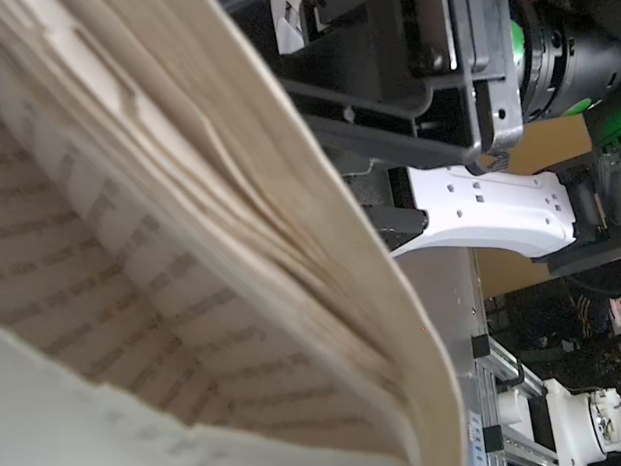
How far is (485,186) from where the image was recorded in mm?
373

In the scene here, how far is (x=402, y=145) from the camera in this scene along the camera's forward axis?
129mm

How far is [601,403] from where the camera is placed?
0.878 meters

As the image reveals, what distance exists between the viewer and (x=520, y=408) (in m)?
0.809

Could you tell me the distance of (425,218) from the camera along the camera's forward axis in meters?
0.332

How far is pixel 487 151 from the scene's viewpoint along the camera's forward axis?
0.446ft

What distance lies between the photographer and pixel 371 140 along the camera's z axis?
0.129 m

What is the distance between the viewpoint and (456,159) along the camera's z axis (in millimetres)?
131
